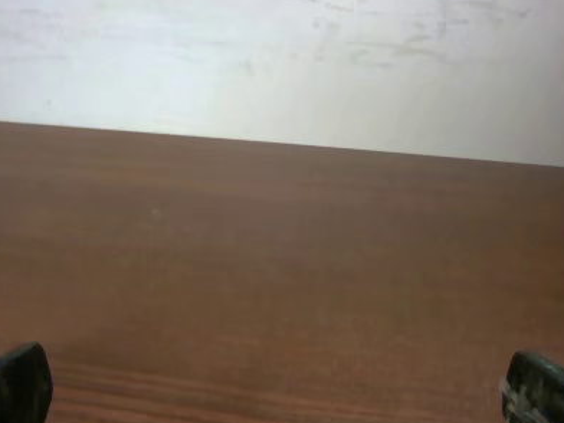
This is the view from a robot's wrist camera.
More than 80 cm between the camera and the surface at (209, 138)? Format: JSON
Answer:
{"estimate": false}
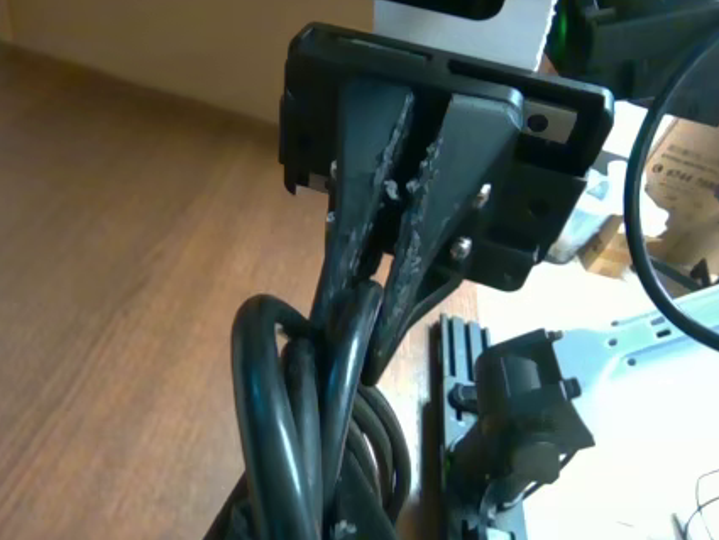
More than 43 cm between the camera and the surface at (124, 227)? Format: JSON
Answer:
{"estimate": true}
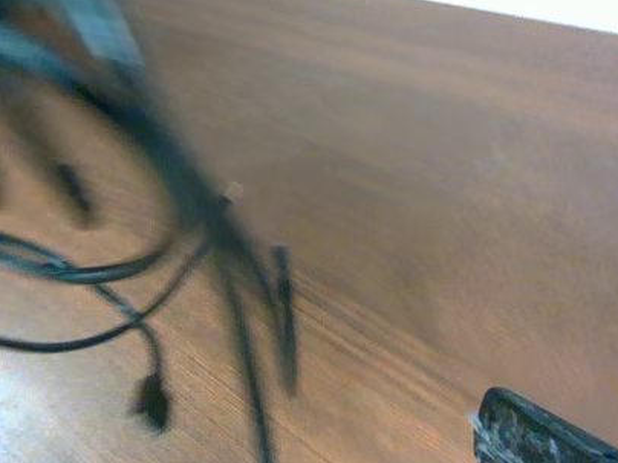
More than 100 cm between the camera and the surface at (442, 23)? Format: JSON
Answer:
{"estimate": false}
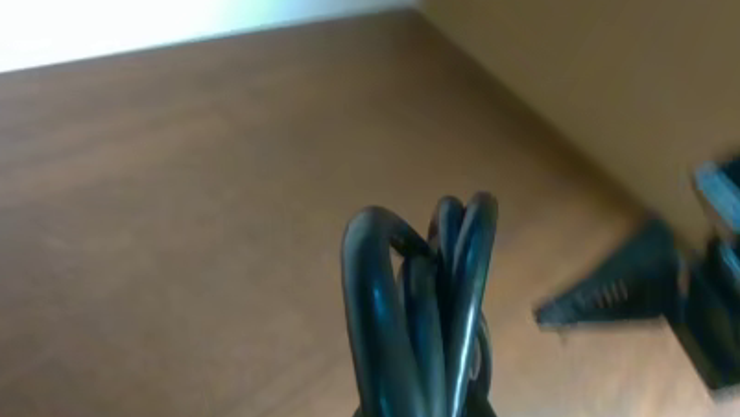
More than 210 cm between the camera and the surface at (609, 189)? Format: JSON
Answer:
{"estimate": false}
